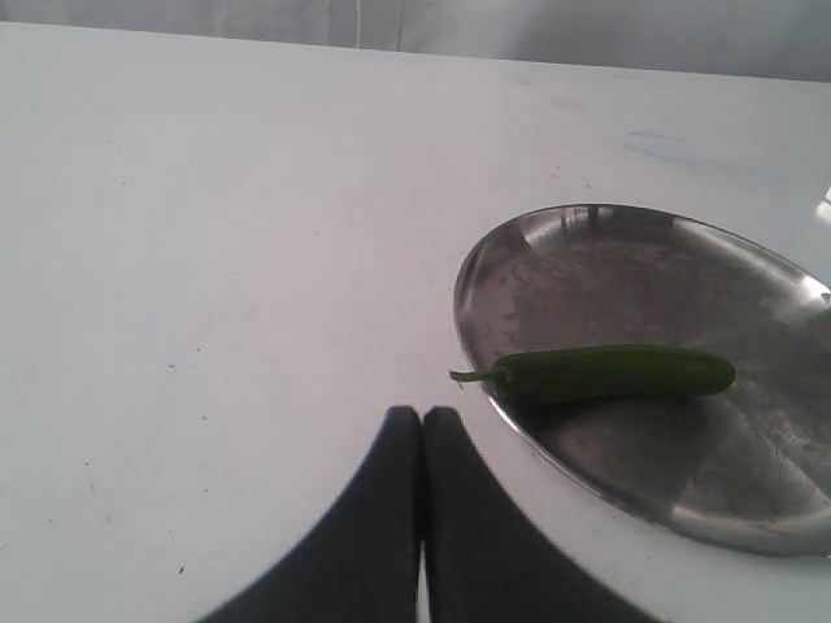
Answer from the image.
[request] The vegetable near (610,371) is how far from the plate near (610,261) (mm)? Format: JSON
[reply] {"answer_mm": 132}
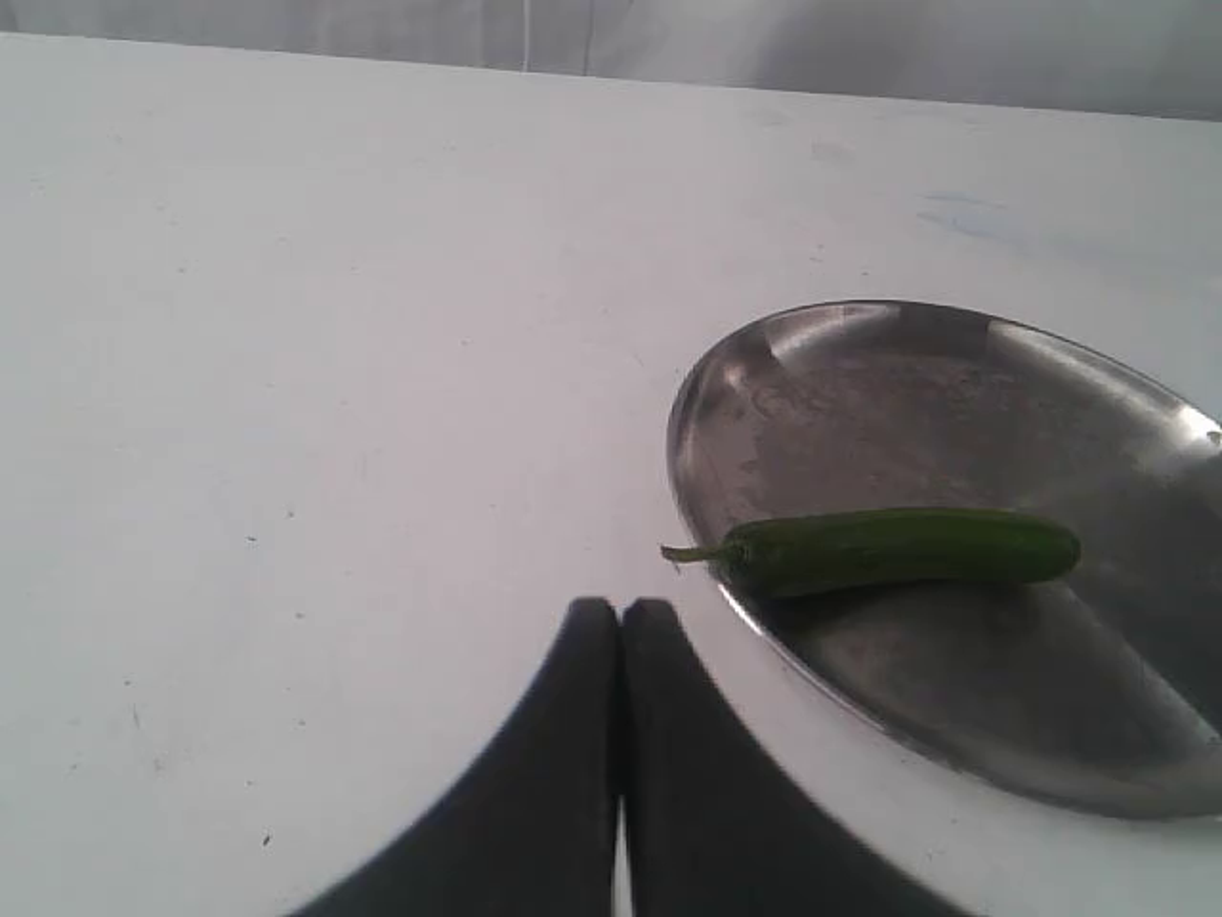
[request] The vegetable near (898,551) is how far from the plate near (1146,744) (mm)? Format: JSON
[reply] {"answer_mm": 87}
